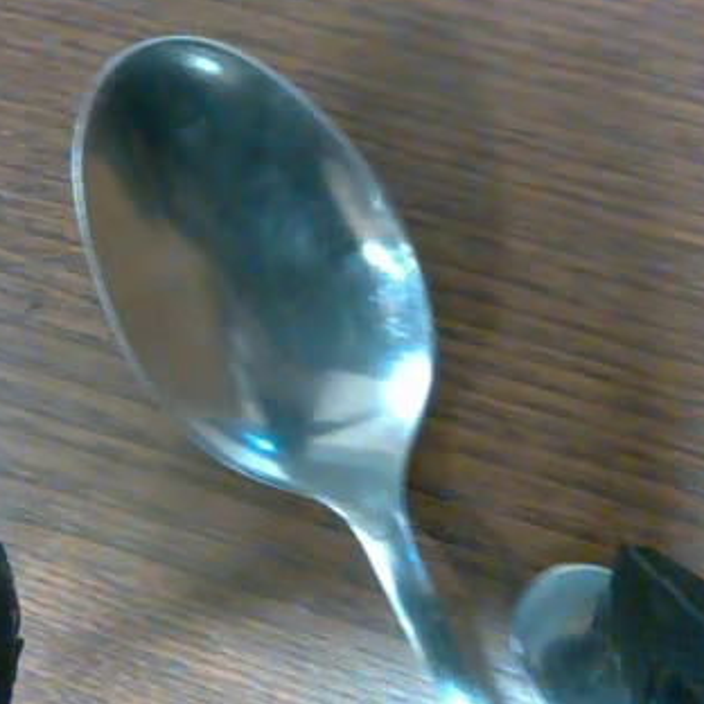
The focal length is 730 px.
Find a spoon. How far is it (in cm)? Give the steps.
Location: (247, 242)
Opposite edges: (197, 442), (431, 325)
Apparent size = √((431 − 197)² + (442 − 325)²) = 262 px
True size ≈ 3.7 cm
Depth = focal length × true size / apparent size = 730 × 3.7 / 262 = 10.3 cm
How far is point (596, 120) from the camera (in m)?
0.107
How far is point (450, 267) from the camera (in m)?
0.108
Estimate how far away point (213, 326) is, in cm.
10.5
